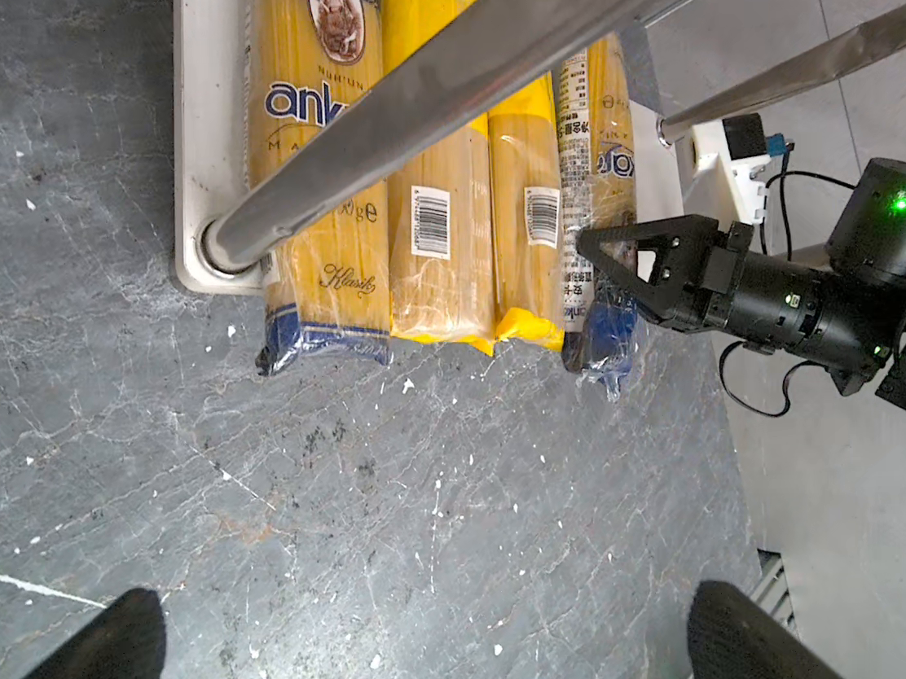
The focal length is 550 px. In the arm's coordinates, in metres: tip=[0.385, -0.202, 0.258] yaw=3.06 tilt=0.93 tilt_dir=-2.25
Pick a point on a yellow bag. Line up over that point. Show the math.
Yellow bag: at (525, 173)
Where the gripper would land: (135, 520)
Error right in the image ≈ 0.187 m
Error up in the image ≈ 0.198 m
Image right, in the arm's axes = (cos(yaw), sin(yaw)) = (cos(3.06), sin(3.06)) = (-0.997, 0.082)
Image up, in the arm's axes = (-sin(yaw), cos(yaw)) = (-0.082, -0.997)
Move = error right · image right + error up · image up = 0.187 · (-0.997, 0.082) + 0.198 · (-0.082, -0.997) = (-0.203, -0.182) m
Goal = tip + move = (0.385, -0.202) + (-0.203, -0.182) = (0.182, -0.384) m
Distance to move = √((-0.203)² + (-0.182)²) = 0.273 m
Already lined up (within 0.02 m)? 0.273 ≥ 0.02, so no
